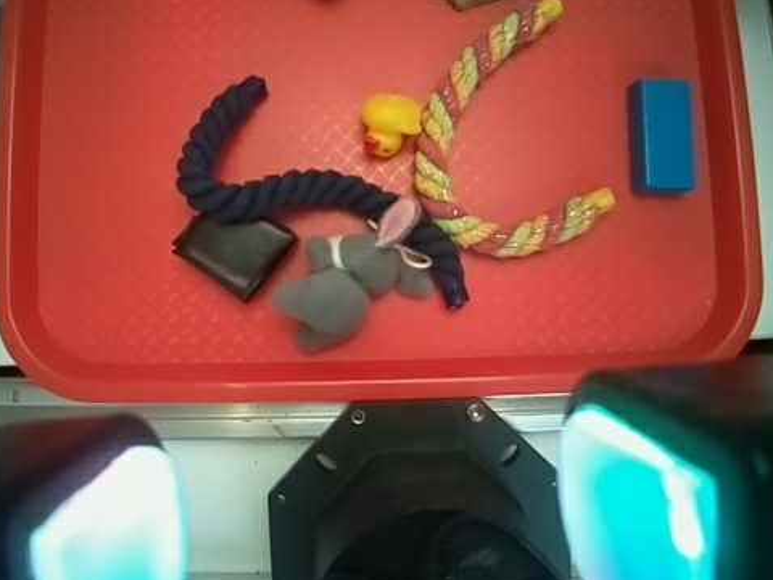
Let me know the length of the blue block at pixel (659, 134). No need to be exact.
Answer:
7 cm
Test: the blue block at pixel (659, 134) width greater than 2 cm? Reply YES or NO.
Answer:
YES
